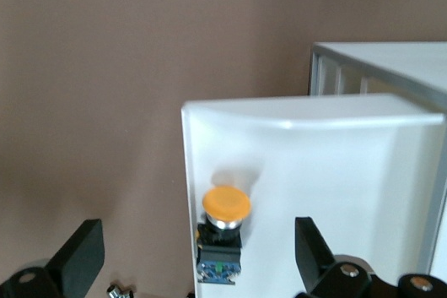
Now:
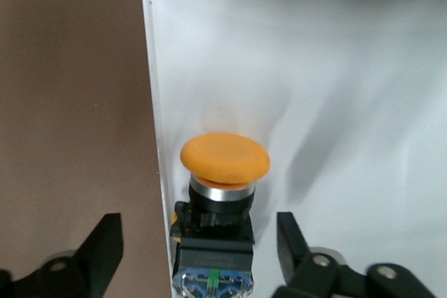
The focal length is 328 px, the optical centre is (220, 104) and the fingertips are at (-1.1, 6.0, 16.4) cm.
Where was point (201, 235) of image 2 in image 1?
[213, 244]
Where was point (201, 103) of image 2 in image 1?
[212, 169]
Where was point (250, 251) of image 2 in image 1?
[239, 252]
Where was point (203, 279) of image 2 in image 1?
[213, 267]
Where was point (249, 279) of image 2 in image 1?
[238, 267]
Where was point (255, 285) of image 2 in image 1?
[242, 270]
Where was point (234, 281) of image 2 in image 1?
[230, 268]
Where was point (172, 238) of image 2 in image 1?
[196, 244]
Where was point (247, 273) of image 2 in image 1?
[237, 263]
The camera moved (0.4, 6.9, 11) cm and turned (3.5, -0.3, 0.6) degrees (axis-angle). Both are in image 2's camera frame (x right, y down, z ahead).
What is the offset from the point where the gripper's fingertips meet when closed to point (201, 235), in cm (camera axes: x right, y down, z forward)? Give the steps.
Match in image 1: (213, 244)
Lens distortion: small, but the point shifts too little to triangulate reliably
Estimated depth ~ 14.3 cm
Right of the camera = (x - centre x) * depth / focal length = (201 - 220) * 14.3 / 328 = -0.8 cm
Down from the camera = (y - centre y) * depth / focal length = (235 - 104) * 14.3 / 328 = 5.7 cm
From the fingertips = (right, down, depth) - fingertips = (-0.8, 5.7, 14.3) - (-1.1, 6.0, 16.4) = (0.3, -0.3, -2.1) cm
Would the fingertips close on that exact spot? yes
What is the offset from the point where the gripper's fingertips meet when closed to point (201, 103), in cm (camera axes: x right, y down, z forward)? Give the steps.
Match in image 1: (212, 169)
Lens distortion: small
With the camera's turn undone = (212, 169) rotated by (-3.5, 0.3, -0.6) degrees = (214, 190)
Shift in y = 190 - 103 = 87 px
Pixels from centre = 190 - 104 = 86 px
Depth = (focal length * move down - pixels from centre * move ahead) / shift = (328 * 6.9 - 86 * 11) / 87 = (2263.2 - 946) / 87 = 1317.2 / 87 = 15.1 cm
Right of the camera = (x - centre x) * depth / focal length = (201 - 220) * 15.1 / 328 = -0.9 cm
Down from the camera = (y - centre y) * depth / focal length = (103 - 104) * 15.1 / 328 = 0.0 cm
From the fingertips = (right, down, depth) - fingertips = (-0.9, 0.0, 15.1) - (-1.1, 6.0, 16.4) = (0.2, -6.0, -1.3) cm
Would the fingertips close on that exact spot? no
